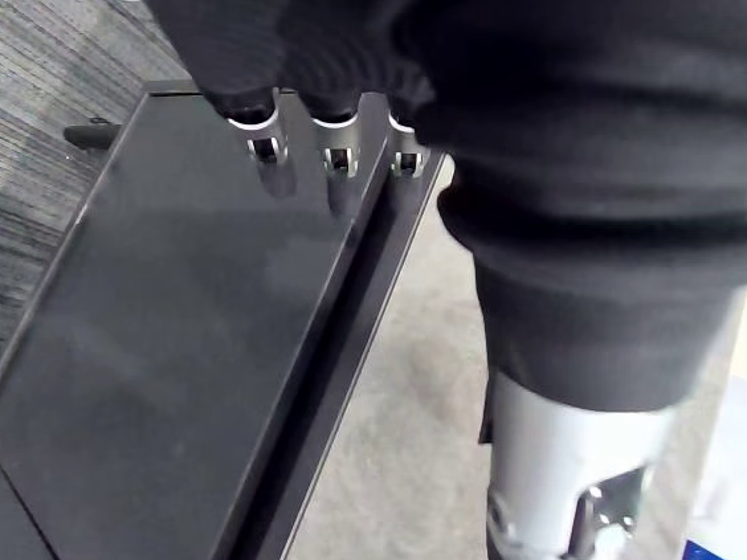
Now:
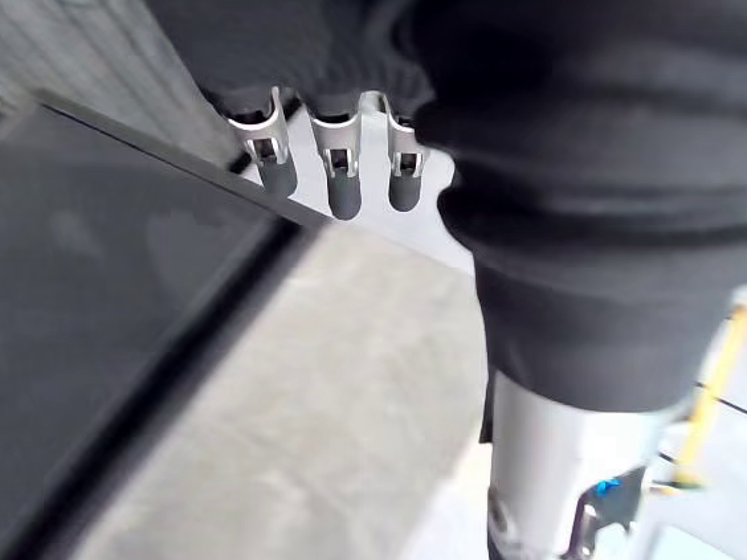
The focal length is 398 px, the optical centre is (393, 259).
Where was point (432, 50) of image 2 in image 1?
on the gripper
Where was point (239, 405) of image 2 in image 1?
hidden
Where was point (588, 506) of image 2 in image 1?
on the gripper
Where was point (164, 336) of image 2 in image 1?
hidden
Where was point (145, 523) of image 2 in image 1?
hidden
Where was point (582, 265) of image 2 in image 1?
on the gripper
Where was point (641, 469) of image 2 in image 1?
on the gripper
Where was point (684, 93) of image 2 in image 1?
on the gripper
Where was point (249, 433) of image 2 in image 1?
hidden
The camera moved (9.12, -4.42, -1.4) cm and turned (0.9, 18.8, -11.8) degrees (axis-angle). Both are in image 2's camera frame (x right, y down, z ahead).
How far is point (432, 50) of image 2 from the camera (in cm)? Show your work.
Same point in image 1: it moves with the camera, so can't triangulate
Estimated depth ≈ 5.6 cm
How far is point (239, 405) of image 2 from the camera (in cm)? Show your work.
Same point in image 1: hidden, so can't triangulate
Estimated depth ≈ 19.3 cm
